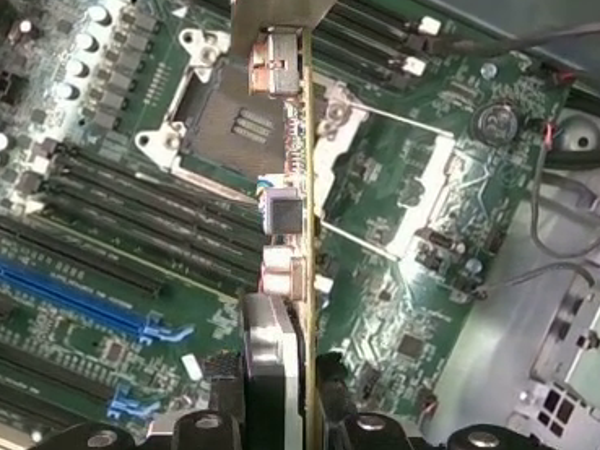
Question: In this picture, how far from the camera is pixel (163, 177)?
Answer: ~319 millimetres.

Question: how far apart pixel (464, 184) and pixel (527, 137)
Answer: ~42 millimetres.

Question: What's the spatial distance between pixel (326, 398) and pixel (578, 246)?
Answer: ~273 millimetres.

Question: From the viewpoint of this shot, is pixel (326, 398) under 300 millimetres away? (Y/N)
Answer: Y.

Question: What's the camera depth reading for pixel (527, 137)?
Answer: ~341 millimetres.

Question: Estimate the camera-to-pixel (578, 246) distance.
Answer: ~366 millimetres.

